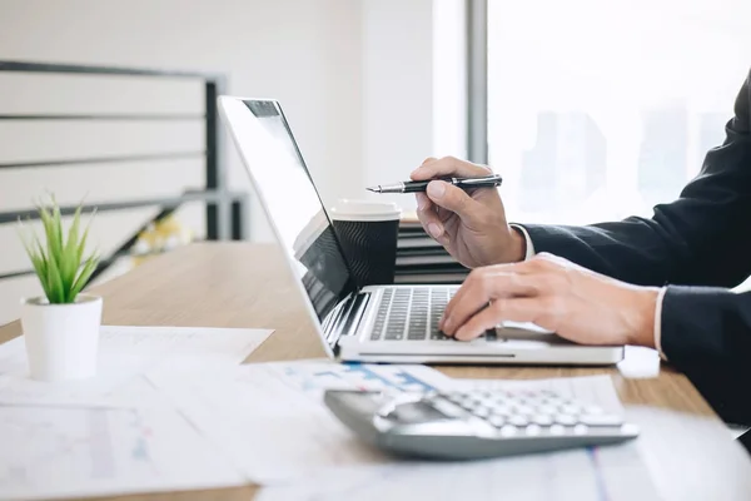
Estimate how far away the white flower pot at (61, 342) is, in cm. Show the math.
Opposite edges: (79, 294), (79, 379)
Real size ≈ 6.9 cm
Size in the image = 379 − 294 = 85 px
Focal length ≈ 960 px
Distance = focal length × real size ÷ size in the image = 960 × 6.9 ÷ 85 = 77.9 cm
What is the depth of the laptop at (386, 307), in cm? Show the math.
Opposite edges: (223, 96), (607, 365)
Real size ≈ 43.9 cm
Size in the image = √((607 − 223)² + (365 − 96)²) = 469 px
Distance = focal length × real size ÷ size in the image = 960 × 43.9 ÷ 469 = 89.9 cm
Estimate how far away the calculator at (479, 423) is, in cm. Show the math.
Opposite edges: (343, 423), (633, 425)
Real size ≈ 18.3 cm
Size in the image = √((633 − 343)² + (425 − 423)²) = 290 px
Distance = focal length × real size ÷ size in the image = 960 × 18.3 ÷ 290 = 60.6 cm
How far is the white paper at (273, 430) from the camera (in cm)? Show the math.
Opposite edges: (161, 392), (433, 375)
Real size ≈ 19.8 cm
Size in the image = √((433 − 161)² + (392 − 375)²) = 273 px
Distance = focal length × real size ÷ size in the image = 960 × 19.8 ÷ 273 = 69.6 cm
